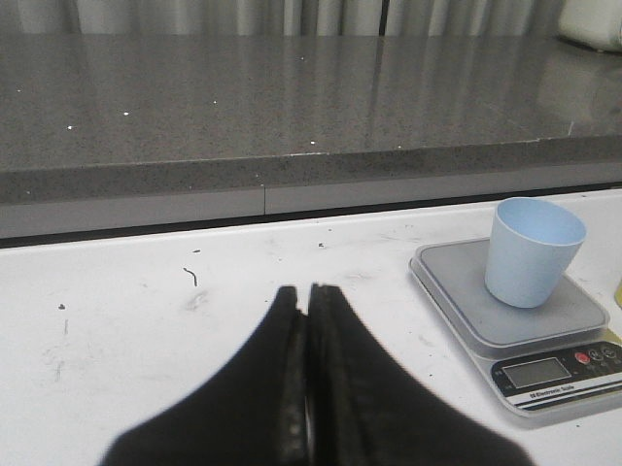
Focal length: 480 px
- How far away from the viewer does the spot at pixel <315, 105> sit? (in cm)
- The depth is 71.9 centimeters.
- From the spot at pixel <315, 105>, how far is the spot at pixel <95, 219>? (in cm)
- I get 34.8 centimeters.
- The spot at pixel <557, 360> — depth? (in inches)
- 16.3 inches or so.
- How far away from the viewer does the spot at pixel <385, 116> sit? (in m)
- Around 0.690 meters.
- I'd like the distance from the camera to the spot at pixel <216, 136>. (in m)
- About 0.604 meters from the camera.
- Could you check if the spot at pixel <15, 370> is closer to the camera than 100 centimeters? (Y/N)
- Y
